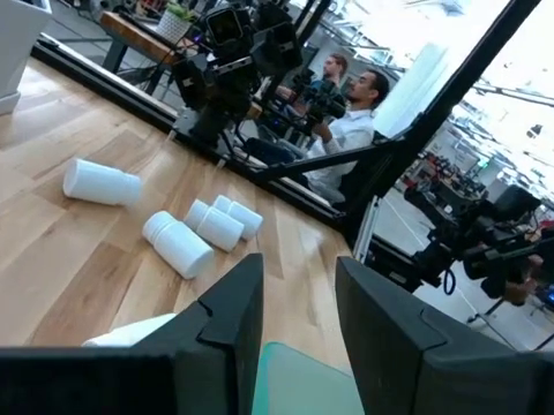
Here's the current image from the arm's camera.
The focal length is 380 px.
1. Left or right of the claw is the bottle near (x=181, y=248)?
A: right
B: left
B
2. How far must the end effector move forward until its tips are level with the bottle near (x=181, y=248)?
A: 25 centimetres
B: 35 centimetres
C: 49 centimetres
A
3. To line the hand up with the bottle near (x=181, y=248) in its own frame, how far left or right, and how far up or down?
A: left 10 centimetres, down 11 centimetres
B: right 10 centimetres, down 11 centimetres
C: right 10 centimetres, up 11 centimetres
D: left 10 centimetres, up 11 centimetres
A
